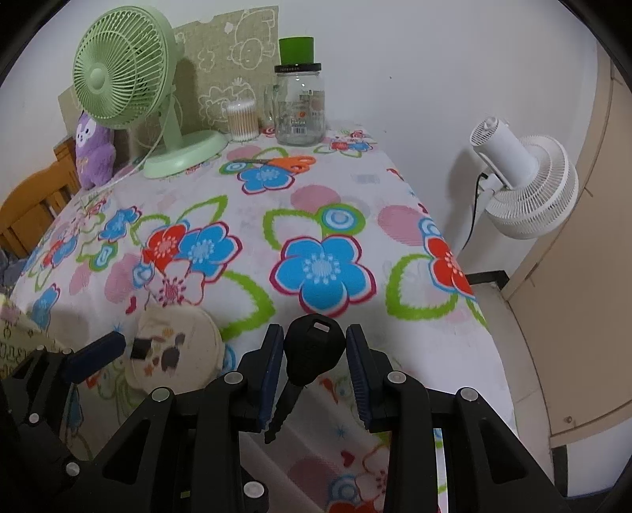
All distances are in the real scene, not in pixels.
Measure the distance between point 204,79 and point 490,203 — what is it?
67.6cm

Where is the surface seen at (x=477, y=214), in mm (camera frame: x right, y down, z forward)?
(387, -132, 469)

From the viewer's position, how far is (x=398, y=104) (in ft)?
1.367

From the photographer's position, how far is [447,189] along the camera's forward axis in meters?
0.593

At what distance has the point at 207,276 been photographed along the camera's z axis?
18.8cm

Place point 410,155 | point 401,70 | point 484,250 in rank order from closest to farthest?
point 401,70 < point 410,155 < point 484,250

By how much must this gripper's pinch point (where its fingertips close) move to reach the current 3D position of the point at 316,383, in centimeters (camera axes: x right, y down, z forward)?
(0.0, 3.1, 0.5)

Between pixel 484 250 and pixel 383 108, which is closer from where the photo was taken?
pixel 383 108

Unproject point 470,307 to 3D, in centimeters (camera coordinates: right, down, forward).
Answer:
(12.4, 3.0, 16.3)

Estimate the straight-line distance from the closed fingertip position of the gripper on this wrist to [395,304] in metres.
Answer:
0.071

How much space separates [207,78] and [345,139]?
31.2 centimetres

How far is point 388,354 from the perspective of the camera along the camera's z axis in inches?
5.68

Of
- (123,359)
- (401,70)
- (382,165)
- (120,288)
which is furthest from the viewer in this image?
(401,70)

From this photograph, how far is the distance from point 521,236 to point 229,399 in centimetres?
58.0

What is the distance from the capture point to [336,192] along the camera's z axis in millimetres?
261

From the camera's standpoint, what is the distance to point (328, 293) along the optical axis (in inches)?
6.94

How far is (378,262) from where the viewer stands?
0.638ft

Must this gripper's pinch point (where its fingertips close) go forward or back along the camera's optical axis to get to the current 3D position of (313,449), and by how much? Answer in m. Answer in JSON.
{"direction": "back", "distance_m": 0.021}

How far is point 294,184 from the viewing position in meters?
0.273

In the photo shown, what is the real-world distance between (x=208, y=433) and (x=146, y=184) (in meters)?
0.404

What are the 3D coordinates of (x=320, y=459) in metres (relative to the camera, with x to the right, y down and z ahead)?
(0.004, 0.104, 0.104)

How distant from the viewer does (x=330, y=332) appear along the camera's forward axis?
0.119 metres

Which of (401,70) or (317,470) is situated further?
(401,70)

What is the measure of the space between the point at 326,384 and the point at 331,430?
0.029 meters

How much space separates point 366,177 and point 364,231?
106 millimetres

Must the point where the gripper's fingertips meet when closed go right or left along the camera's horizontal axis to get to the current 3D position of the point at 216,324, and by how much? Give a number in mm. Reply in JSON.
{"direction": "left", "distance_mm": 70}

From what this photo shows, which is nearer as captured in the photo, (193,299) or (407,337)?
(407,337)
